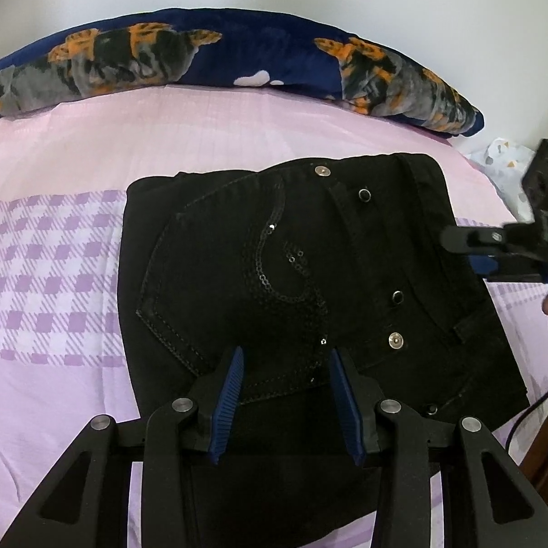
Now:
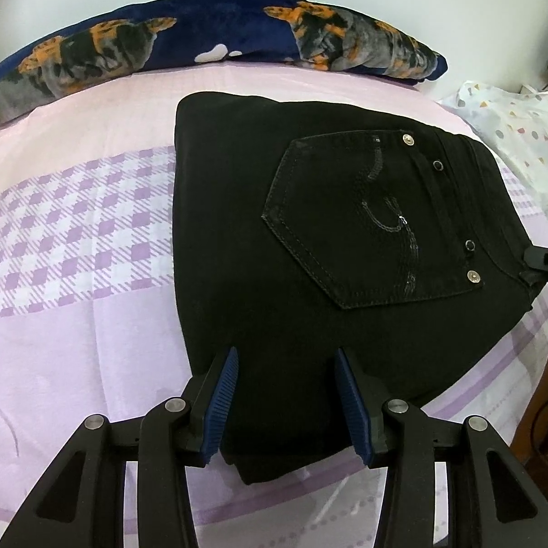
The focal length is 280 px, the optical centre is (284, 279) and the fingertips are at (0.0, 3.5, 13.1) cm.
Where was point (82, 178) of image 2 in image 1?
[98, 211]
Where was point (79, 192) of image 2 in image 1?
[93, 229]
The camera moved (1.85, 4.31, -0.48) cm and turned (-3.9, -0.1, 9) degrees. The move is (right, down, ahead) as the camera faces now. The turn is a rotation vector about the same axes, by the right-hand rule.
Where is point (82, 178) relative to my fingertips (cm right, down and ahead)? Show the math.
Same point in image 1: (98, 211)
Lens distortion: too large to triangulate
Estimated depth ≈ 17.6 cm
Right of the camera ≈ -16.7 cm
Down from the camera ≈ -8.4 cm
From the fingertips = (right, down, depth) - fingertips = (-16.7, -8.4, 17.6) - (0.0, 3.5, 13.1) = (-16.7, -11.9, 4.5) cm
Between the fingers? no
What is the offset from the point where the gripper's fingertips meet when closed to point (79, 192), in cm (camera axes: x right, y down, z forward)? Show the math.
Same point in image 1: (93, 229)
Lens distortion: too large to triangulate
Estimated depth ≈ 16.8 cm
Right of the camera ≈ -16.1 cm
Down from the camera ≈ -6.8 cm
From the fingertips = (right, down, depth) - fingertips = (-16.1, -6.8, 16.8) - (0.0, 3.5, 13.1) = (-16.1, -10.3, 3.7) cm
Between the fingers? no
